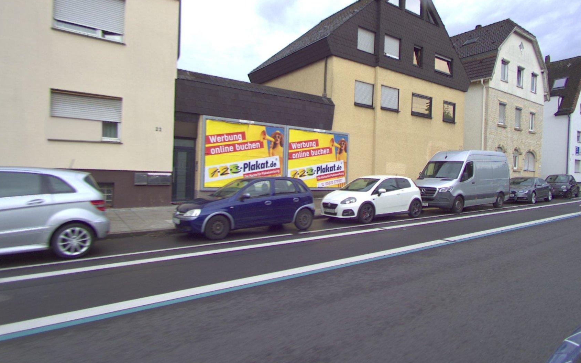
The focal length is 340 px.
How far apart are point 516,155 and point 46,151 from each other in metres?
31.3

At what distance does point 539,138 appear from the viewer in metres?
29.5

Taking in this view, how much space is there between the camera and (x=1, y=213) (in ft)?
18.5

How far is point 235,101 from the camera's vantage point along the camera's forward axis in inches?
544

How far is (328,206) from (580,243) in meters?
6.21

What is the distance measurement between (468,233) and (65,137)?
1201 cm

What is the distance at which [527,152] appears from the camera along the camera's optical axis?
2851 centimetres

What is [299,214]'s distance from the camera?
30.3 feet

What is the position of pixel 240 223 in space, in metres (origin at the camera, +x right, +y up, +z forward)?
(-1.18, -0.95, 8.23)

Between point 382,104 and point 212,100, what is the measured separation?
9.62 meters

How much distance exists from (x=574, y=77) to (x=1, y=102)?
47571mm

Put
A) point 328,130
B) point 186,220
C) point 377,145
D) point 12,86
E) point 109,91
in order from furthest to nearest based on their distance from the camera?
point 377,145 → point 328,130 → point 109,91 → point 12,86 → point 186,220

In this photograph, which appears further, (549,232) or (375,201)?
(375,201)

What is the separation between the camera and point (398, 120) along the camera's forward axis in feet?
62.6

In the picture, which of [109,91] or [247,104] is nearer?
[109,91]

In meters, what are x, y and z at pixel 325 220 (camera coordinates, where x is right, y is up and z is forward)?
(1.13, -1.19, 11.02)

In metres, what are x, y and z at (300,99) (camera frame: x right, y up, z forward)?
(0.46, 3.58, 15.44)

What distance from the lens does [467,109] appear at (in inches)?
1025

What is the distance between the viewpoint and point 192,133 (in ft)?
43.8

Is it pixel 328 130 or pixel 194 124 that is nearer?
pixel 194 124

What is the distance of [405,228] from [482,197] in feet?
22.7

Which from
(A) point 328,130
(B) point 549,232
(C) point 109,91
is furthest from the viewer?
(A) point 328,130

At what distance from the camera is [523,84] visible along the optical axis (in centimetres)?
2742
